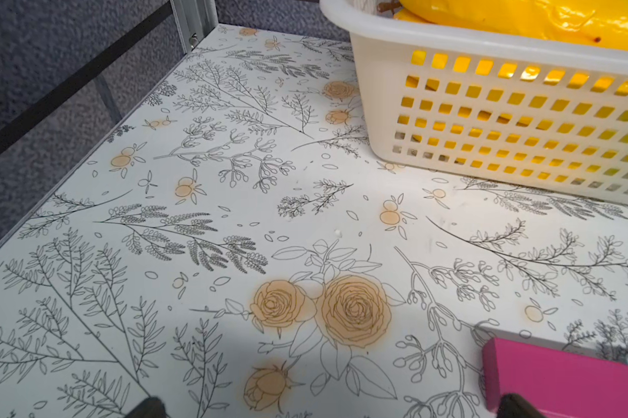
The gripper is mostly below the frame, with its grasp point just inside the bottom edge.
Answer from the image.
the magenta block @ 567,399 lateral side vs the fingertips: right
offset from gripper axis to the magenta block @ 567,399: right: 10.3 centimetres and down: 4.3 centimetres
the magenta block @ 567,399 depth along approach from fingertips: 3.4 centimetres
